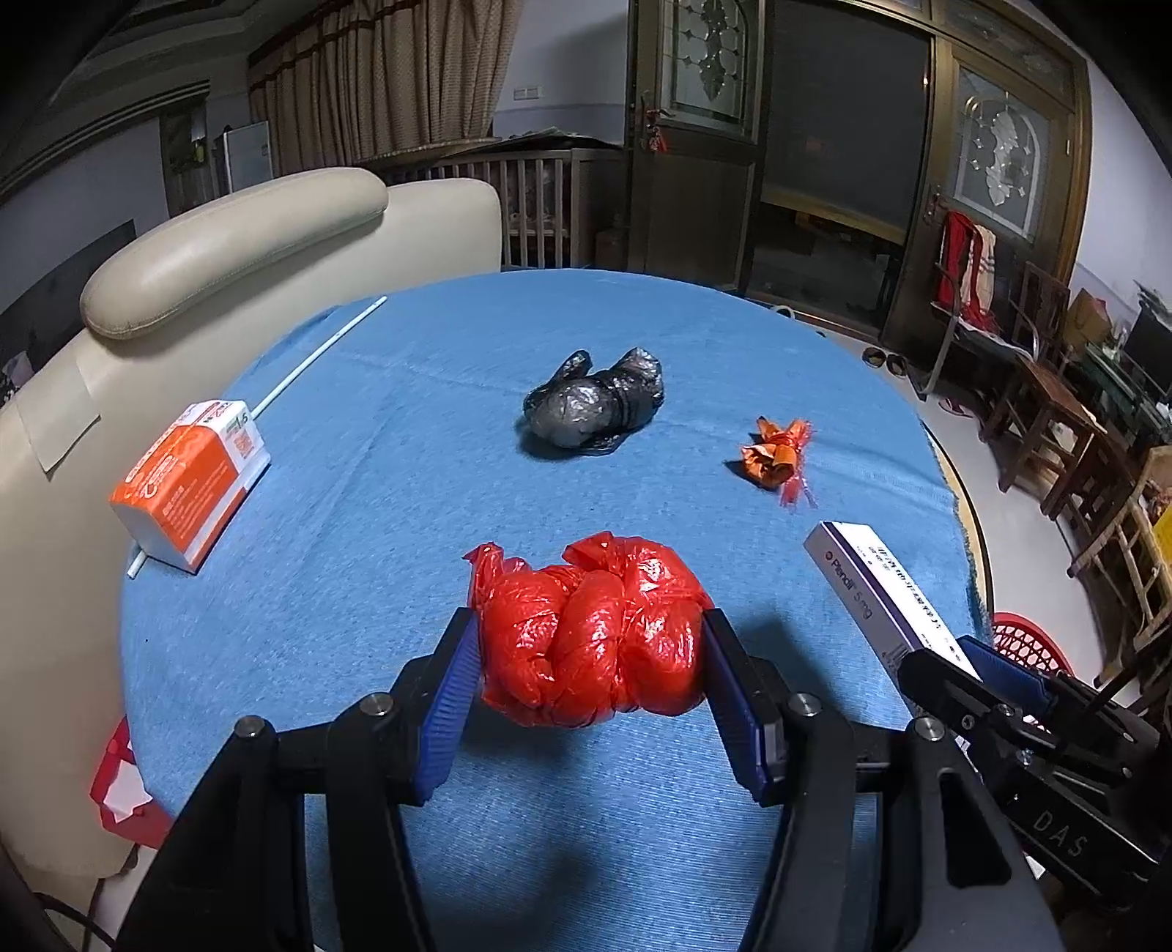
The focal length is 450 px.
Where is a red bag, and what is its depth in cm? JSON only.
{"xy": [595, 636], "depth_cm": 10.4}
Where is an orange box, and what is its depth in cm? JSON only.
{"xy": [197, 460], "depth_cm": 24.5}
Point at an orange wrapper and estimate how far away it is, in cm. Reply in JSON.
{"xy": [770, 460], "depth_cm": 32.4}
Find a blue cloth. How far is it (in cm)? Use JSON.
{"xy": [620, 834], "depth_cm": 16.1}
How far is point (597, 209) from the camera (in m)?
1.842
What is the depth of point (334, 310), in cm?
59.9
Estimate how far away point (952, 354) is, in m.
1.815
